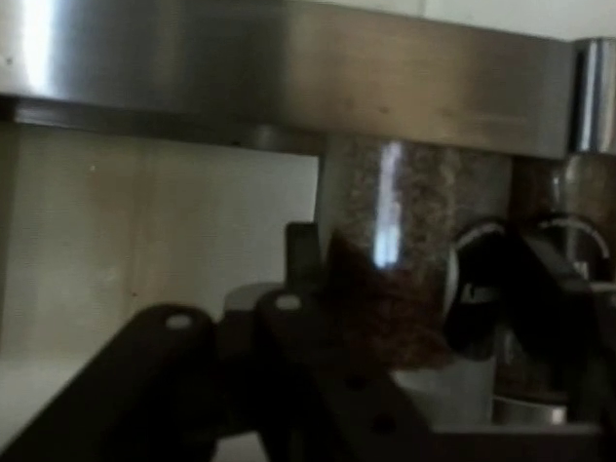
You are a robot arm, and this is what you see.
What's the depth of the lowest shelf rail at (x=194, y=49) in this frame? I need it in mm. Use a full sentence.
The camera sees the lowest shelf rail at (x=194, y=49) at a depth of 129 millimeters.
Find the real distance, not the image one, between the lowest shelf rail at (x=194, y=49) and pixel (x=398, y=129). I need it in mm. Use a full sentence.
In the real scene, the lowest shelf rail at (x=194, y=49) and pixel (x=398, y=129) are separated by 43 millimeters, point to point.
Guess how far pixel (x=391, y=273) is from the lens. I need it in mm. Use a full sentence.
The distance from the camera to pixel (x=391, y=273) comes out to 153 millimeters.
How far does the camera sit from pixel (x=374, y=342)? I need it in mm. Use a full sentence.
The distance from the camera to pixel (x=374, y=342) comes out to 154 millimeters.
Is pixel (x=398, y=129) further away from the camera than pixel (x=263, y=244)? Write 1 for yes and 0 for no.
0
